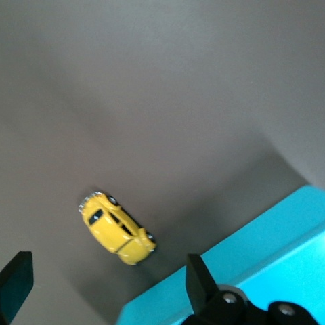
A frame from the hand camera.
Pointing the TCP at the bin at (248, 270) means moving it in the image down.
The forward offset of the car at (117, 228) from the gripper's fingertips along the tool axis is 15 cm.
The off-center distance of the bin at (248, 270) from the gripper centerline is 13 cm to the right.
